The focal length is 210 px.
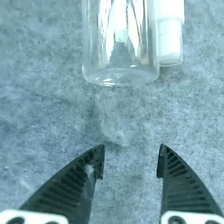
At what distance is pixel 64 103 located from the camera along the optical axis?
130 millimetres

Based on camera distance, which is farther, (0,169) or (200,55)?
(200,55)

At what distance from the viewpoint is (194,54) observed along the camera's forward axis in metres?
0.142

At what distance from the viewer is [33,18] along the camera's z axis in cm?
13.1

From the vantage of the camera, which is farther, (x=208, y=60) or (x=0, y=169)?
(x=208, y=60)

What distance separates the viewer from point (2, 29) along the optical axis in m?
0.128

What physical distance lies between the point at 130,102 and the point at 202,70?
55mm

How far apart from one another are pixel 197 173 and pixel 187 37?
0.302 feet

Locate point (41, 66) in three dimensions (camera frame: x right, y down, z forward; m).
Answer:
(-0.042, -0.028, 0.130)

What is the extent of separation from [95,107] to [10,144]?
0.053 metres

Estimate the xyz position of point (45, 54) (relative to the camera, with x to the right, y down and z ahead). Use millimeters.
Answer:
(-40, -35, 130)

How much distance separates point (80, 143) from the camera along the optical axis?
0.423 feet

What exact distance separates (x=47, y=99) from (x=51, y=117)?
11 mm

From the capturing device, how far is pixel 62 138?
0.128m

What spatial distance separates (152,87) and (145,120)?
22 millimetres

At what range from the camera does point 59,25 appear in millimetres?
133

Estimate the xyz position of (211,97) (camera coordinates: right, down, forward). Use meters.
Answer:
(0.068, -0.010, 0.141)

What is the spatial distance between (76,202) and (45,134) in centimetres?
5.3

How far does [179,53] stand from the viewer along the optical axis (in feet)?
0.412

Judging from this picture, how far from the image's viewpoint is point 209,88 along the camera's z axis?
14.2cm
